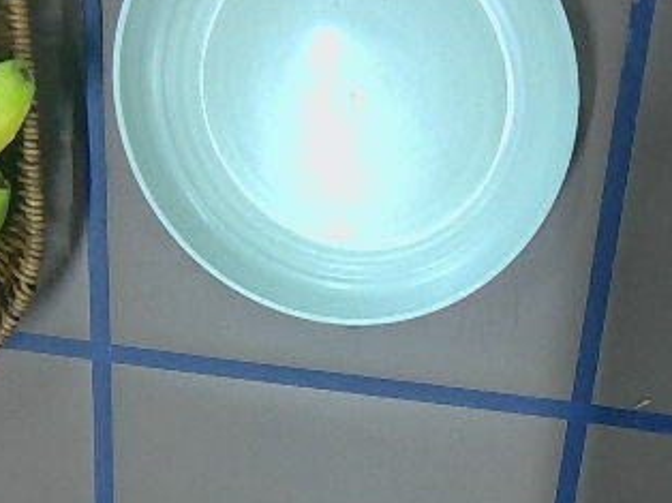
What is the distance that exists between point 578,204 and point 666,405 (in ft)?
0.352

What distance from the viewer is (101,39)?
1.533 feet

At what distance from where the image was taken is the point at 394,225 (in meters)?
0.451

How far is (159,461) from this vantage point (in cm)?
52.3

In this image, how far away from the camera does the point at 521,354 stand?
1.530ft

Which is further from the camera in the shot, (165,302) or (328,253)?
(165,302)

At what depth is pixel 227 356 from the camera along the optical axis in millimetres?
498

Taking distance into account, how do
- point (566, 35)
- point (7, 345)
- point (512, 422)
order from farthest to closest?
1. point (7, 345)
2. point (512, 422)
3. point (566, 35)

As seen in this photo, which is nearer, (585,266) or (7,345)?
(585,266)

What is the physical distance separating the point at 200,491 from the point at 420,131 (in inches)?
8.75

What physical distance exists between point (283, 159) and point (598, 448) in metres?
0.203

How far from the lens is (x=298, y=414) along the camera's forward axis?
1.638 ft

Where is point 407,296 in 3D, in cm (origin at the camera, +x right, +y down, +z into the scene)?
(3.2, 2.0, 44.8)

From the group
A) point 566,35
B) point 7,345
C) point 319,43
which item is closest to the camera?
point 566,35

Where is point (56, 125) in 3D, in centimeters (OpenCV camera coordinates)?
(-12.6, -5.7, 48.3)

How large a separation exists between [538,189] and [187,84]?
6.23 inches

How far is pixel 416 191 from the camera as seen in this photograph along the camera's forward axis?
0.446 metres

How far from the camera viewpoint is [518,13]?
1.346ft

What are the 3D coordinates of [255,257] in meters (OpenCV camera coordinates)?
(-0.036, 0.003, 0.461)

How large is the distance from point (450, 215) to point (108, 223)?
164 mm

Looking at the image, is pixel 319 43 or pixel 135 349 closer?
pixel 319 43

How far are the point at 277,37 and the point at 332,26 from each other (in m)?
0.025

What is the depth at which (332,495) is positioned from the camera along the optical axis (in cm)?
50.8
